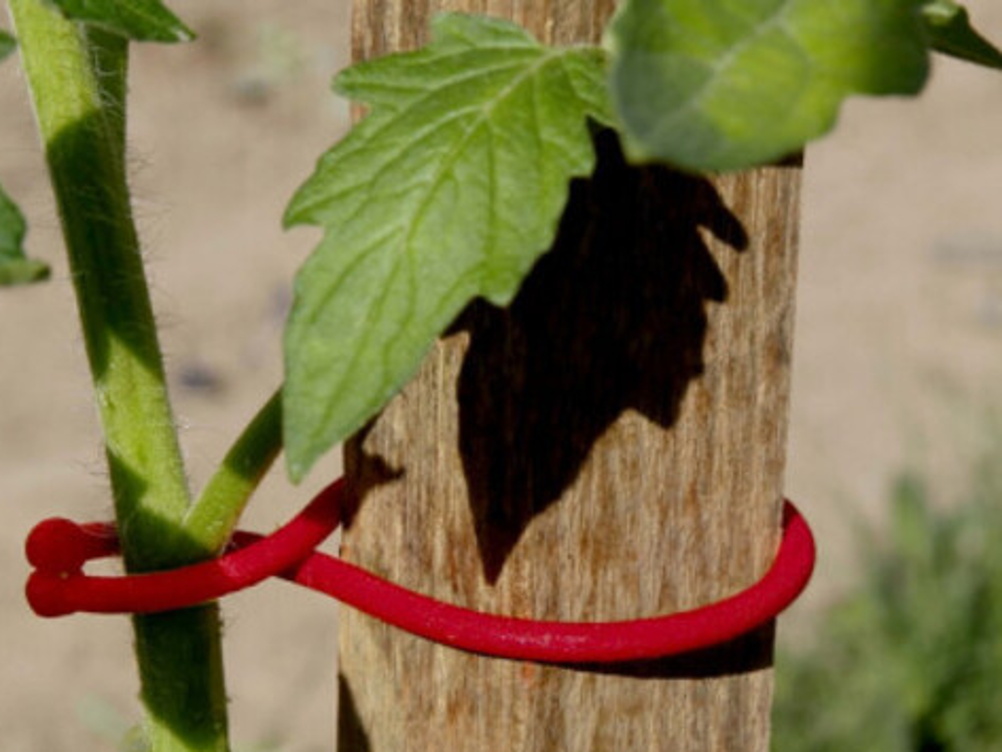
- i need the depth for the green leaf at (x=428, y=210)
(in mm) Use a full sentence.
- In camera coordinates, the green leaf at (x=428, y=210) has a depth of 324 mm.
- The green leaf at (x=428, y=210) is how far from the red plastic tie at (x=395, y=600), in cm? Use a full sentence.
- A straight line from the red plastic tie at (x=395, y=600) to the green leaf at (x=428, y=210) would be 6.6 cm long.
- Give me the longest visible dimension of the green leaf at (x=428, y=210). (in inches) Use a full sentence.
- The longest measurement of the green leaf at (x=428, y=210) is around 2.1 in.
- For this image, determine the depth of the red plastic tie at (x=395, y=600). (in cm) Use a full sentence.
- The range from the camera to the red plastic tie at (x=395, y=600) is 37.5 cm.
